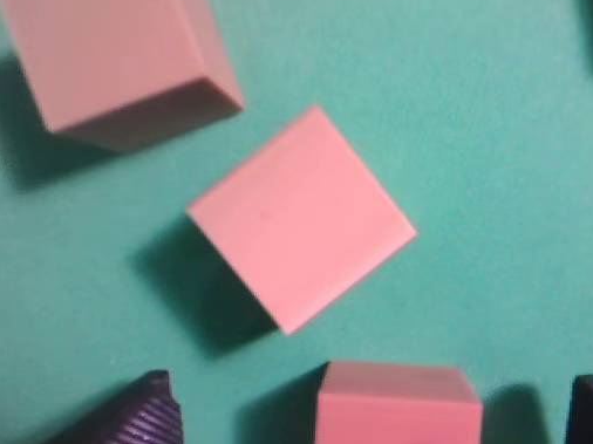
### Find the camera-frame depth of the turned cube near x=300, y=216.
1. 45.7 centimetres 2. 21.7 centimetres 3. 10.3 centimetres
3

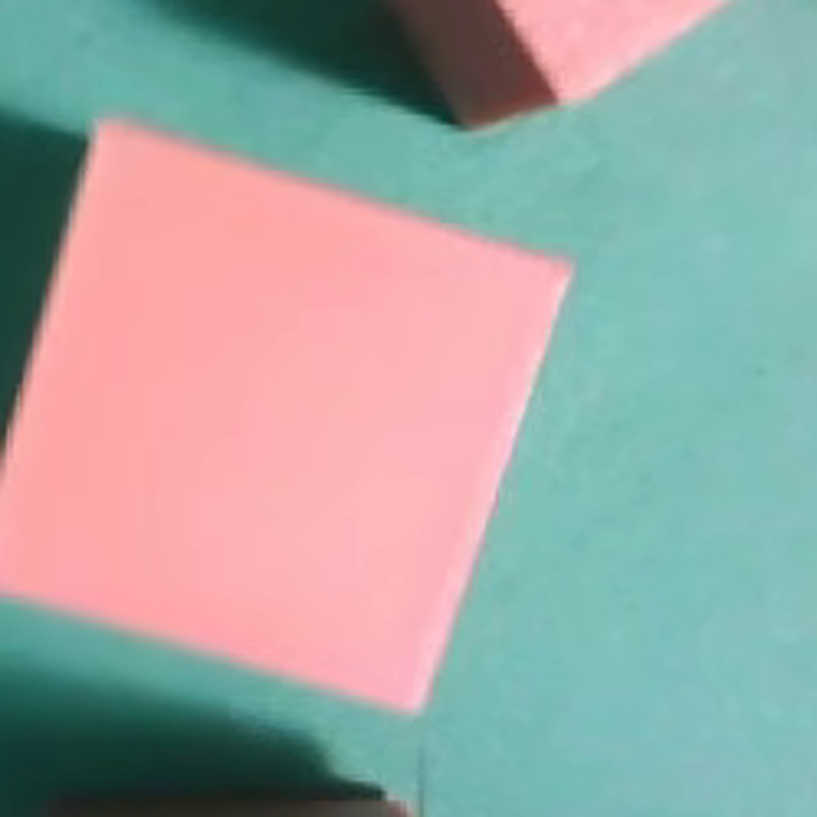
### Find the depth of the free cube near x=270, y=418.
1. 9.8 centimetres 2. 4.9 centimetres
1

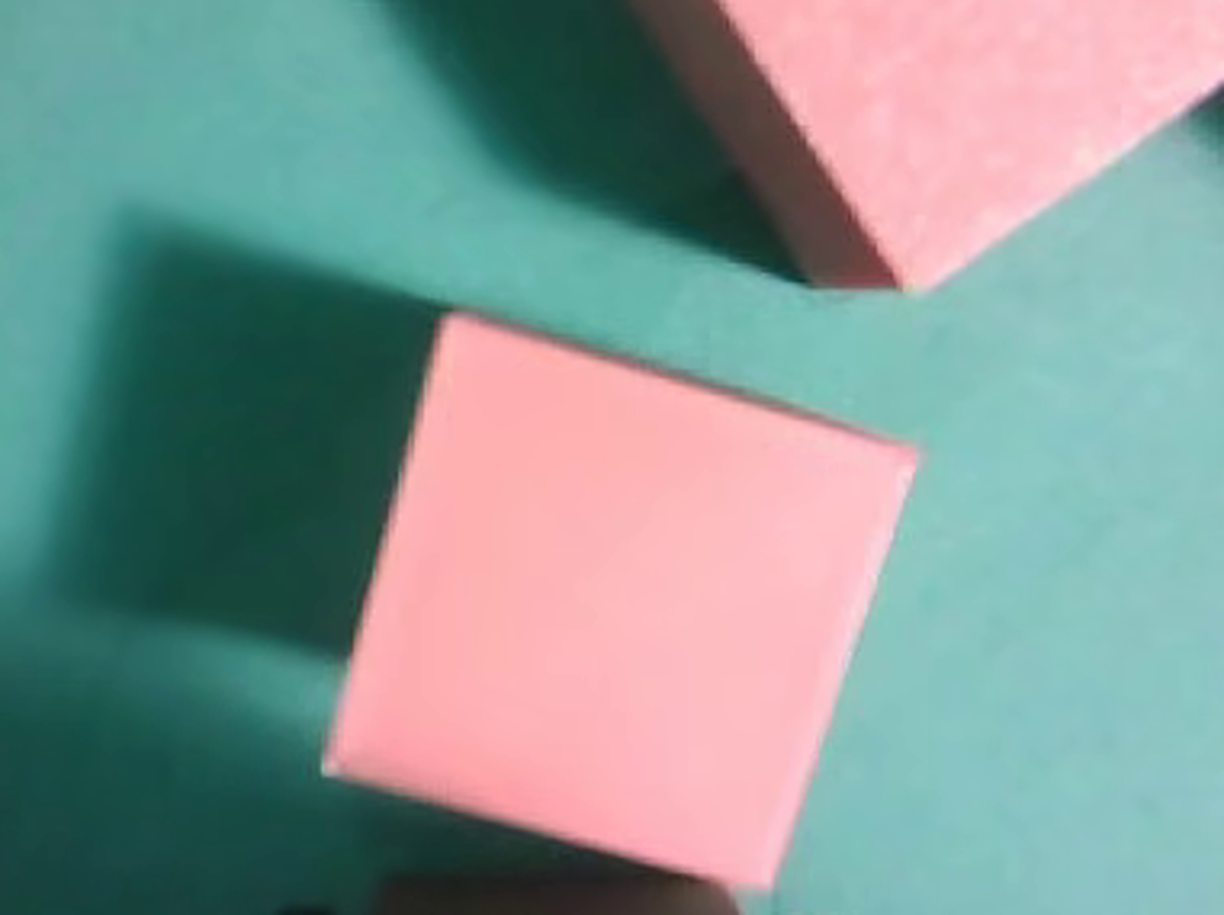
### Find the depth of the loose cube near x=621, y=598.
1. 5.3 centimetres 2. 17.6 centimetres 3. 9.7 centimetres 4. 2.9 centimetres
3

